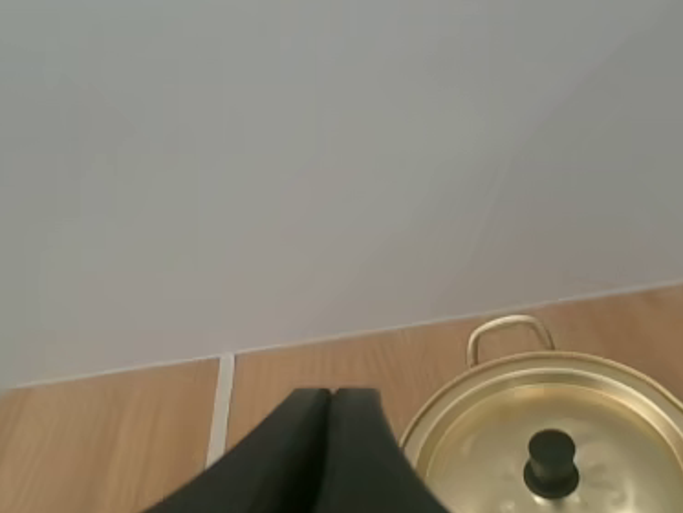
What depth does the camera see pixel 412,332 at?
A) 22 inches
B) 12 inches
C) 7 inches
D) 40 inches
A) 22 inches

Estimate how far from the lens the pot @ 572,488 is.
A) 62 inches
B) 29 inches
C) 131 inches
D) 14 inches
D) 14 inches

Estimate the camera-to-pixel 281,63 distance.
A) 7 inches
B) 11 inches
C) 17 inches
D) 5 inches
C) 17 inches

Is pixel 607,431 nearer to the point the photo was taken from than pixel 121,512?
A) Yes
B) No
A) Yes

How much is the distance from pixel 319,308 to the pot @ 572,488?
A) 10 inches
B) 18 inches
A) 10 inches

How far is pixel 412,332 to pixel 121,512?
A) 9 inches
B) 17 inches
A) 9 inches

